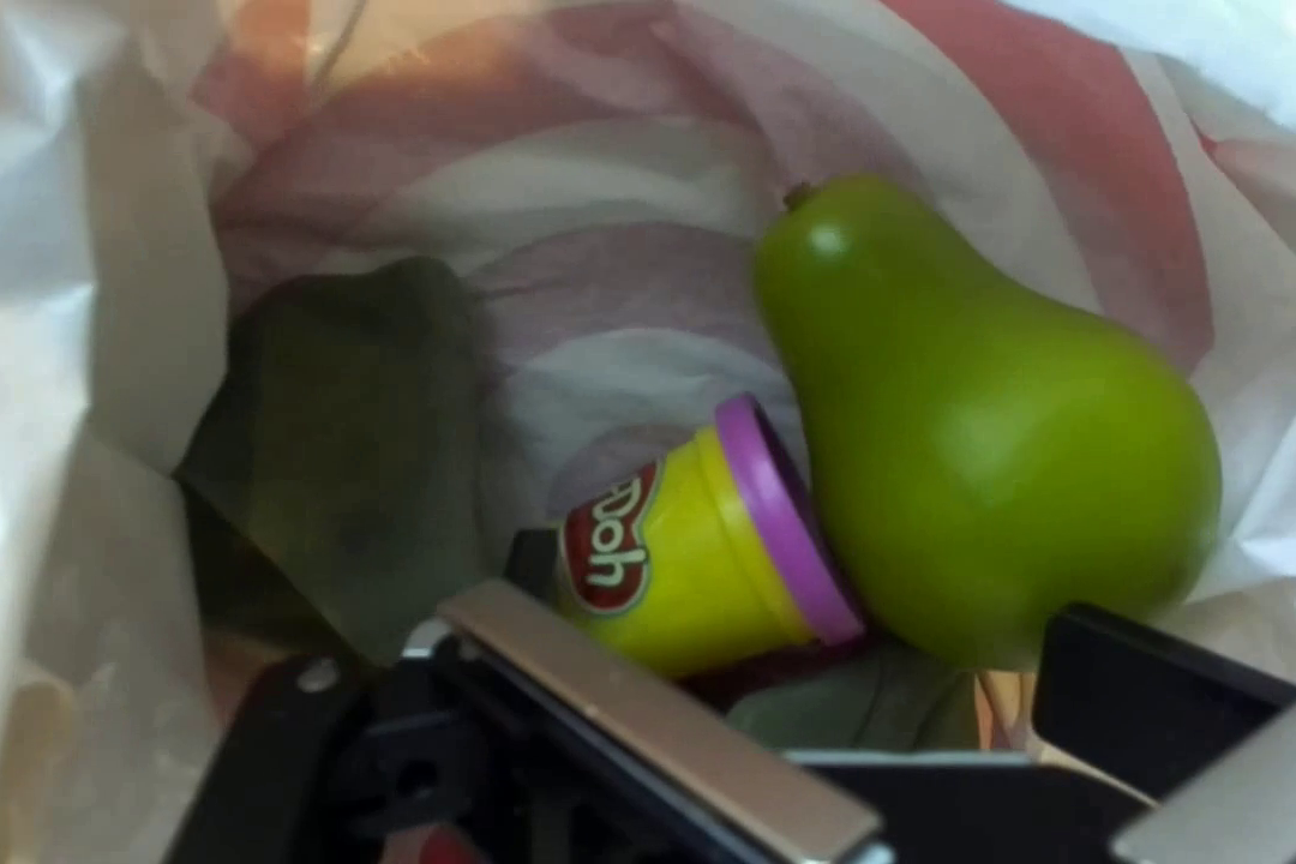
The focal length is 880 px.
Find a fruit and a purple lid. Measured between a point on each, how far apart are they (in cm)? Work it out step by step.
Fruit: pixel (1015, 460), depth ≈ 12.8 cm
Purple lid: pixel (769, 484), depth ≈ 14.4 cm
Difference in the image plane ≈ 3.4 cm
Depth difference = 14.4 - 12.8 = 1.6 cm
Distance = √(difference in the image plane² + depth difference²) = √(3.4² + 1.6²) = 3.8 cm
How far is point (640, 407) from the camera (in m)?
0.19
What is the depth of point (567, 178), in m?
0.18
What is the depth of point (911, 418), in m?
0.14
